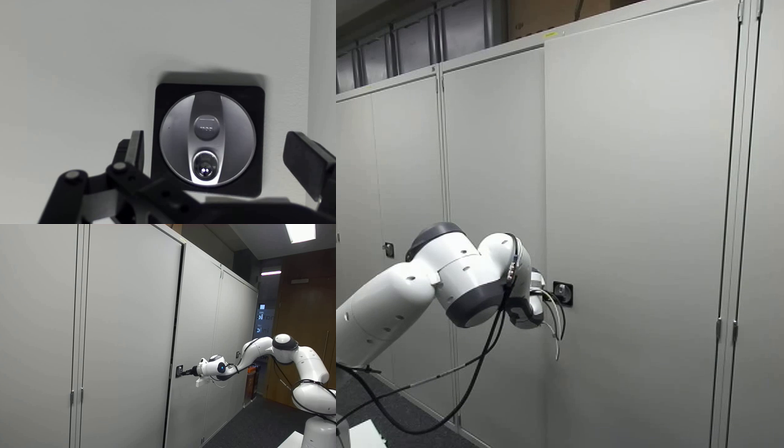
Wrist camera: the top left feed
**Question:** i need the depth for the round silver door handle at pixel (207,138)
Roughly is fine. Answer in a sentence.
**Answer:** Along the camera's viewing axis, the round silver door handle at pixel (207,138) is 204 mm out.

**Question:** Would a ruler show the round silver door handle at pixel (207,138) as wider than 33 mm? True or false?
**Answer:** True.

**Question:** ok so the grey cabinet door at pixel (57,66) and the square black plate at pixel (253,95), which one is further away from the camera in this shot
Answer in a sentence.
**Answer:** Out of the grey cabinet door at pixel (57,66) and the square black plate at pixel (253,95), the one further from the camera is the grey cabinet door.

